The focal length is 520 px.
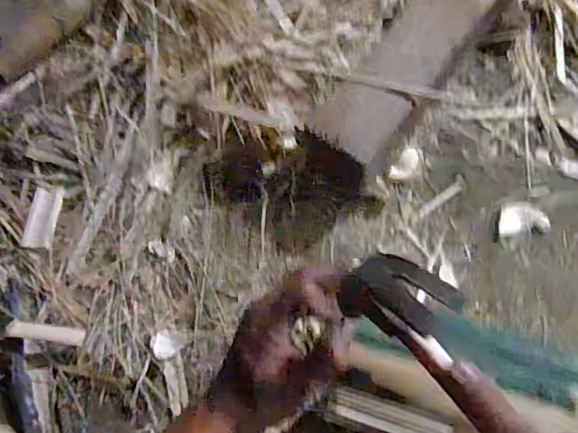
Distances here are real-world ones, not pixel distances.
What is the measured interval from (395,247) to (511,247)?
0.599 feet

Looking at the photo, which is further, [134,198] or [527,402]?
[134,198]

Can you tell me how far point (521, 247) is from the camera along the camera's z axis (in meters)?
0.82

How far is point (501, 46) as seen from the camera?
981mm

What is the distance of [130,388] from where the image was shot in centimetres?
73.4

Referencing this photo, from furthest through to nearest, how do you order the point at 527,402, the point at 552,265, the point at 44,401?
the point at 552,265 → the point at 44,401 → the point at 527,402

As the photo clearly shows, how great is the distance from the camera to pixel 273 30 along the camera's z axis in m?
0.85

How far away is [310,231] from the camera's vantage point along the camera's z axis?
83.3 cm

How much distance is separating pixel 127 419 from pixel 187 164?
39.5cm

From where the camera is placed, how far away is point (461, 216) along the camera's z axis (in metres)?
0.85

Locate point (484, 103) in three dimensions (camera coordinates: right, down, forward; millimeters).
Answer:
(352, -202, 941)

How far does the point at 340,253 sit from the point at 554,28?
2.003 ft

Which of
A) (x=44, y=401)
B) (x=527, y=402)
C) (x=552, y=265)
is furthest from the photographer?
(x=552, y=265)

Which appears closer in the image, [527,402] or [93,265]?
[527,402]

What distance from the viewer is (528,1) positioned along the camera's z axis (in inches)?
38.56

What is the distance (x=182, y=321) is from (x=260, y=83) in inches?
15.32

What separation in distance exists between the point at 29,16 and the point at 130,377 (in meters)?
0.74

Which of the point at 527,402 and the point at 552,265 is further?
the point at 552,265

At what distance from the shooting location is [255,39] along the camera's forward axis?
848 mm

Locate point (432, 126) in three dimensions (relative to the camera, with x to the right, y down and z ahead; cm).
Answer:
(24.9, -15.6, 90.5)

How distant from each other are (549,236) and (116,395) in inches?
27.50

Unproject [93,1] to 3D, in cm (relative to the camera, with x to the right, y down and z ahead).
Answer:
(-38.2, -41.9, 102.2)

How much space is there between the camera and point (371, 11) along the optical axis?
89.3 centimetres
